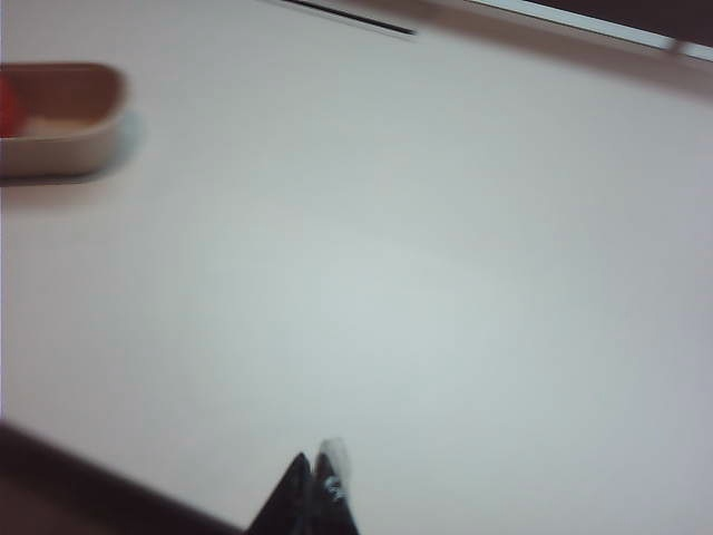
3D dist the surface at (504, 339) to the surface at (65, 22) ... 0.60 m
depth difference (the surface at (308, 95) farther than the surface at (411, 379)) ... 0.20 m
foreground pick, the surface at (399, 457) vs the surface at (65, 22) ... the surface at (399, 457)
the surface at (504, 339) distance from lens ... 0.36 m
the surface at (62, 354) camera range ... 0.32 m
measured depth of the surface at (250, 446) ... 0.29 m
